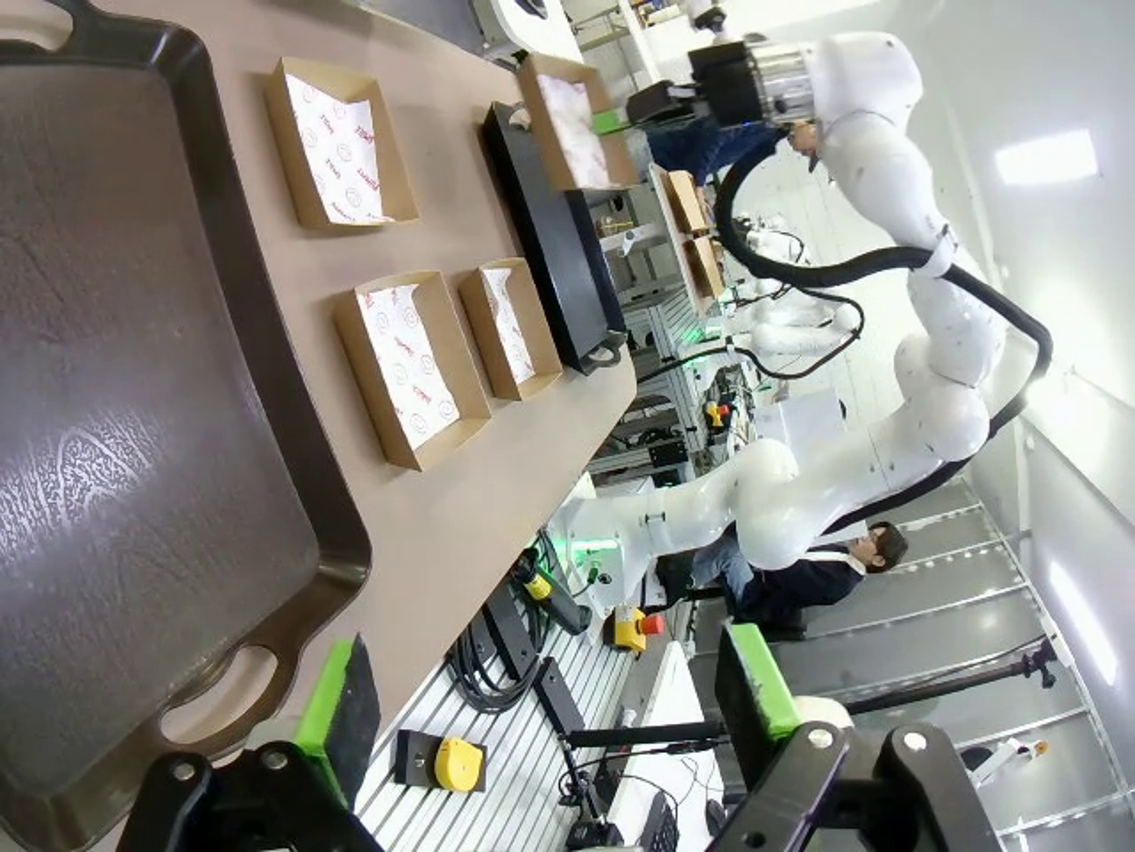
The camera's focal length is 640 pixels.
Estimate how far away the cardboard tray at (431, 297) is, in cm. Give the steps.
Physical size ≈ 15.2 cm
Edge pixels: (382, 280), (446, 454)
Size in the image = √((446 − 382)² + (454 − 280)²) = 185 px
Depth = focal length × physical size / size in the image = 640 × 15.2 / 185 = 52.6 cm
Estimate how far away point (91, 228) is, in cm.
26.0
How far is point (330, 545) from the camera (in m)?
0.386
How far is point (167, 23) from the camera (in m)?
0.287
